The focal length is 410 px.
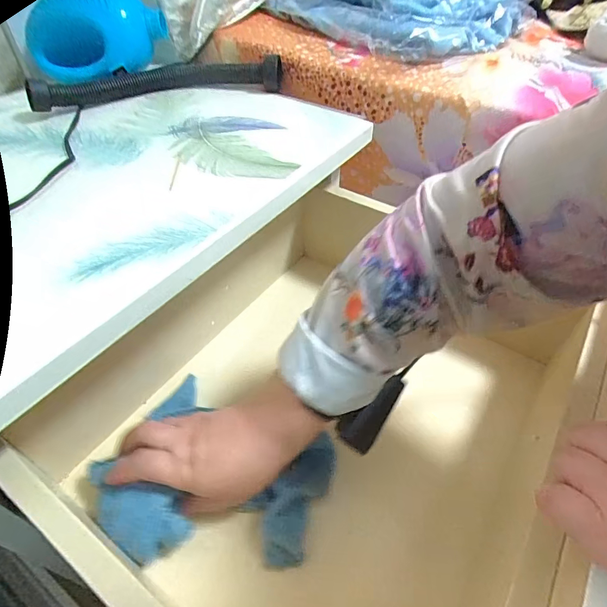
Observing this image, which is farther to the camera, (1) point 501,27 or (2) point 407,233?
(1) point 501,27

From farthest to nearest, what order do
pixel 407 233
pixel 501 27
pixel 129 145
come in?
pixel 501 27 → pixel 129 145 → pixel 407 233

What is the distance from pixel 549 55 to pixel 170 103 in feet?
1.528

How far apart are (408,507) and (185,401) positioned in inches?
8.82

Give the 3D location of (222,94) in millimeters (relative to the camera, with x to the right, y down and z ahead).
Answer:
(-102, -264, 522)

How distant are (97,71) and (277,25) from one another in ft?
0.880

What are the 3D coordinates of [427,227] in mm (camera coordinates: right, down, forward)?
(76, -47, 254)

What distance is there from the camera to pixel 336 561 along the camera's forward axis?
0.326 metres

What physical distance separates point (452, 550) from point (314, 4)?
0.655m

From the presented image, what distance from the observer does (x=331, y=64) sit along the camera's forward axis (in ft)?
1.659

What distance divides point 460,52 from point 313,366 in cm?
45.5

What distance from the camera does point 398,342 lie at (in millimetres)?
277

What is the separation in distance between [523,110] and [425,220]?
271 mm

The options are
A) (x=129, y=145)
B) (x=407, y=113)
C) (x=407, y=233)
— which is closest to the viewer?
(x=407, y=233)

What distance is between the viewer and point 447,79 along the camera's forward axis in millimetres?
472

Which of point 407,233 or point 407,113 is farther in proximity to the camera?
point 407,113

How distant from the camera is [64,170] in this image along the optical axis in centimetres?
39.2

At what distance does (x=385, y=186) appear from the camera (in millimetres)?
523

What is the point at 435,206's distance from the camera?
252 mm

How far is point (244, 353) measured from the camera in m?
0.462

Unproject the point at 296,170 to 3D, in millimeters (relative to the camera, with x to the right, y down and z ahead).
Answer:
(-7, -125, 390)

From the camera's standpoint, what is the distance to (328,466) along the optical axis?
356mm

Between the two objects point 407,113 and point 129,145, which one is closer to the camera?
point 129,145
